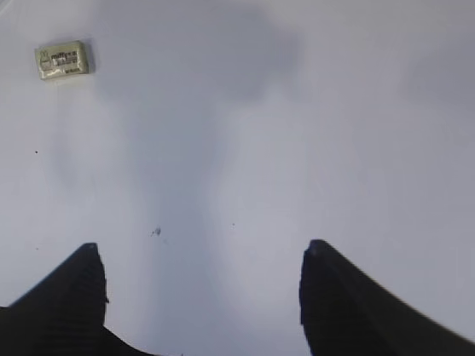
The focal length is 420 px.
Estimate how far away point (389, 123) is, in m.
0.29
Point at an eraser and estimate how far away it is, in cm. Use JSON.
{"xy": [61, 60], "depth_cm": 28.9}
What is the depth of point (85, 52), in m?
0.30
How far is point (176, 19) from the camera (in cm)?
28.9
